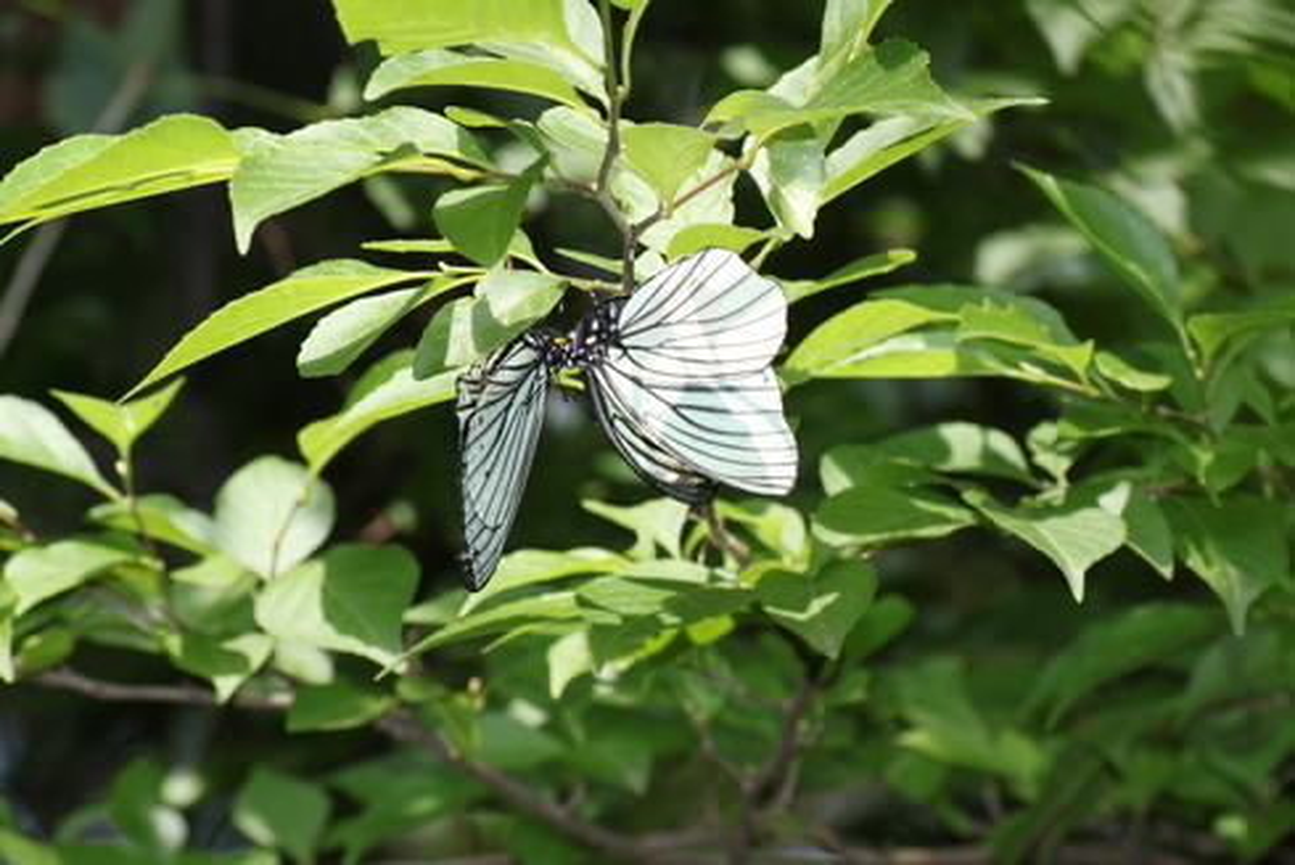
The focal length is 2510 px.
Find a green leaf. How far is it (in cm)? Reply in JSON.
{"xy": [276, 310], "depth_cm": 49.4}
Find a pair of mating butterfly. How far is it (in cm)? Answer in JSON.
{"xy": [638, 395], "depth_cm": 50.8}
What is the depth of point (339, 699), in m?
0.663
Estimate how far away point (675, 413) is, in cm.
50.3
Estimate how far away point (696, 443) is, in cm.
49.6
